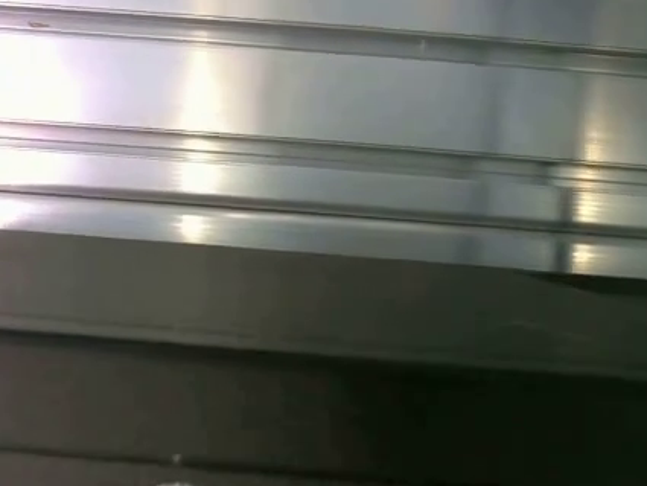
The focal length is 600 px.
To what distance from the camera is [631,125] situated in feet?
0.704

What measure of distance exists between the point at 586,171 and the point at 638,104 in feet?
0.097

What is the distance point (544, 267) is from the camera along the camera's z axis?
225 mm

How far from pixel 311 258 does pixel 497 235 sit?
71mm

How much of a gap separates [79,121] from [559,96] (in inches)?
6.81

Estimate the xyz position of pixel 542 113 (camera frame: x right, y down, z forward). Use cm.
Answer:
(8.0, -4.7, 21.6)

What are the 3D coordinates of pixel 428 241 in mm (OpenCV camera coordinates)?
(40, 0, 227)

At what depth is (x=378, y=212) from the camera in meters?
0.227

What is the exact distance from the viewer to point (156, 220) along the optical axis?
0.750 feet

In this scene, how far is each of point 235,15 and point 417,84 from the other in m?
0.069

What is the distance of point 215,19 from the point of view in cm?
21.5

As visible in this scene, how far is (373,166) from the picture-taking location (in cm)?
22.4

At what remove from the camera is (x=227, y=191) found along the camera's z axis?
0.226 meters

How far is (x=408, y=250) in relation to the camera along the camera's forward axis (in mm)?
228

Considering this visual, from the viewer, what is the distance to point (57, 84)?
0.220 meters

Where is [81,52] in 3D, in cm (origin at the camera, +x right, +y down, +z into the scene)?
(-8.6, -6.7, 21.9)

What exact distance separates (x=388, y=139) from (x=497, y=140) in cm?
3.9

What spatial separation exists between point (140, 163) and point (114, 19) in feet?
0.166
